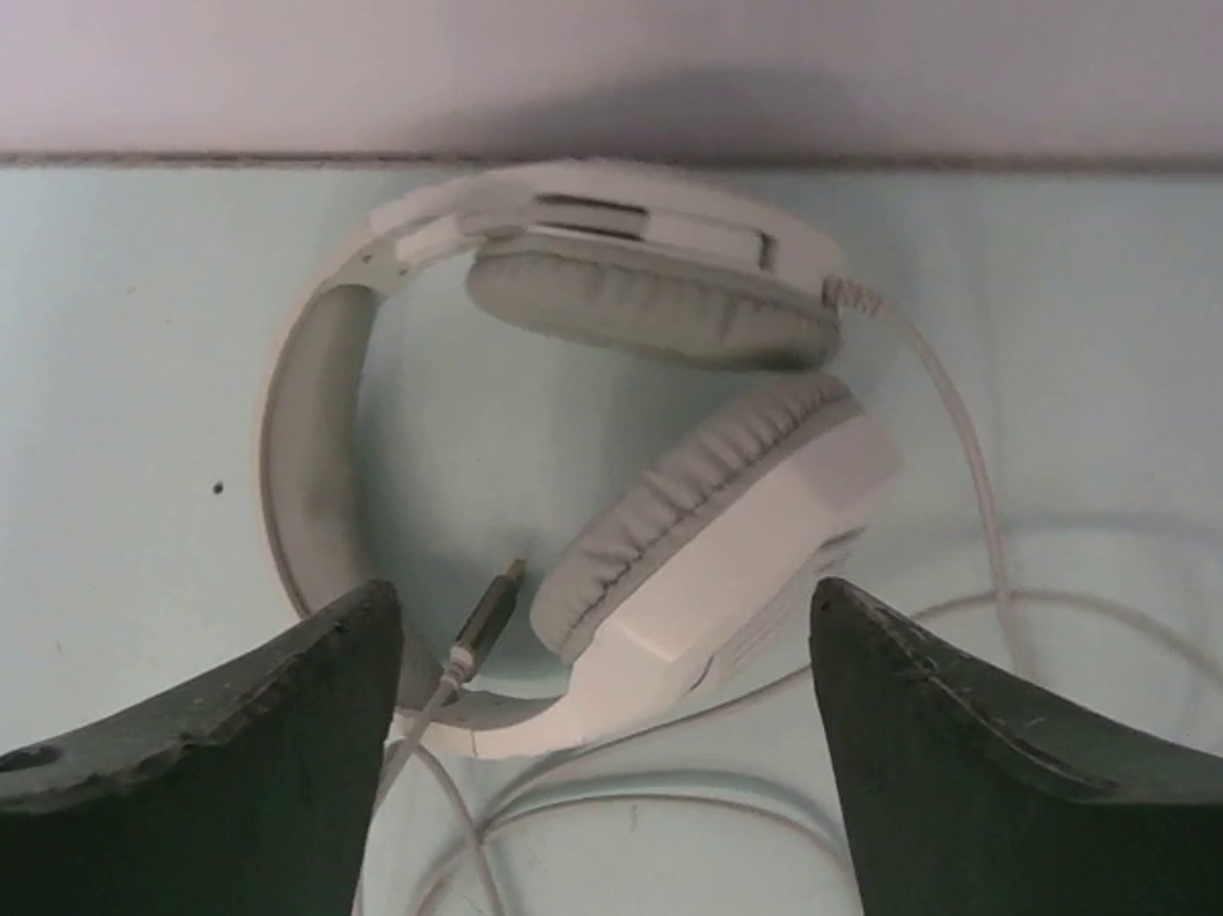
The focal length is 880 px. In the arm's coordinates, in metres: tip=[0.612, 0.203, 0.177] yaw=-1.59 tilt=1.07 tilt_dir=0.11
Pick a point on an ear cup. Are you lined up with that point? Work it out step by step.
Ear cup: at (590, 291)
Spot straight below the gripper: (671, 611)
Error right in the image ≈ -0.022 m
Error up in the image ≈ 0.088 m
Image right, in the arm's axes = (cos(yaw), sin(yaw)) = (cos(-1.59), sin(-1.59)) = (-0.019, -1.000)
Image up, in the arm's axes = (-sin(yaw), cos(yaw)) = (1.000, -0.019)
Move = error right × image right + error up × image up = -0.022 × (-0.019, -1.000) + 0.088 × (1.000, -0.019) = (0.088, 0.020) m
Goal = tip + move = (0.612, 0.203) + (0.088, 0.020) = (0.700, 0.223) m
Length of the move = √(0.088² + 0.020²) = 0.090 m
Lined up (within 0.02 m)? 0.090 ≥ 0.02, so no
